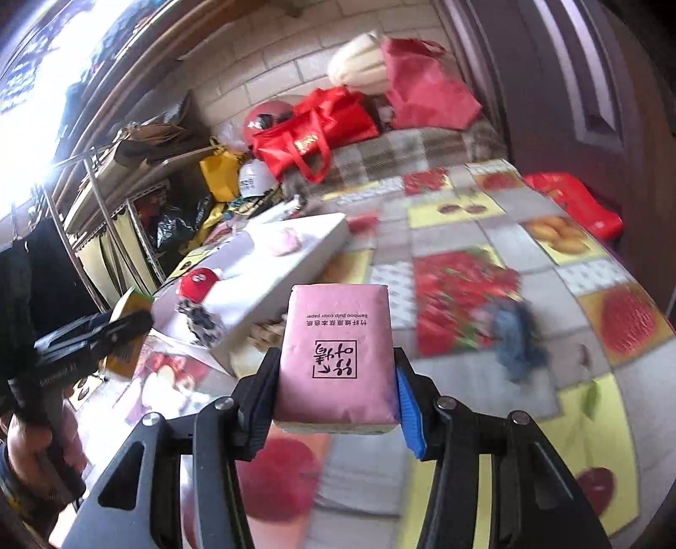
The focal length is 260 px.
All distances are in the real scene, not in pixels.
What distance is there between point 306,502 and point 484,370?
0.150 m

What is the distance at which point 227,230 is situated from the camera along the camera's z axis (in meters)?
0.781

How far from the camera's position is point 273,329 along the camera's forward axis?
20.6 cm

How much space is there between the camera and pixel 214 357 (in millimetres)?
217

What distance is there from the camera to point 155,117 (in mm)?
752

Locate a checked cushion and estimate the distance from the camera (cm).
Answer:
[401,152], 68.3 cm

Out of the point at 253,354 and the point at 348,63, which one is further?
the point at 348,63

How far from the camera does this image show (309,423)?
8.5cm

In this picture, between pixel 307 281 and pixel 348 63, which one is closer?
pixel 307 281

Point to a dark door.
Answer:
(570, 84)

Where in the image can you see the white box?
(295, 270)

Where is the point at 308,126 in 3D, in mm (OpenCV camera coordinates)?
(-85, -500, 708)

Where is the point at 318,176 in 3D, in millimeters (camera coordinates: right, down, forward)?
(-55, -346, 775)

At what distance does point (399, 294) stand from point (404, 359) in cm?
16.7

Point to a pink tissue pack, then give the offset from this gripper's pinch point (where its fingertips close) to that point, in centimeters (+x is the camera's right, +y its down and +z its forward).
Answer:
(338,350), offset (0.0, -1.0, -2.7)

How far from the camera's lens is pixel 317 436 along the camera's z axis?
16.1cm

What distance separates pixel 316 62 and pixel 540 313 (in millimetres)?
1199

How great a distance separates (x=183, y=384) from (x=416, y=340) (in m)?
0.249

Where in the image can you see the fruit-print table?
(591,274)

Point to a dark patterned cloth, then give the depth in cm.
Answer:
(203,323), 25.1 cm

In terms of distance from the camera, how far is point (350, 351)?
0.102 metres

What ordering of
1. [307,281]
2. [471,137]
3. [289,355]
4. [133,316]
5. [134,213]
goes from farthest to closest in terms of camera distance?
[134,213] > [471,137] > [307,281] > [133,316] > [289,355]

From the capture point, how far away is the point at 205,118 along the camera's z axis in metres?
1.017
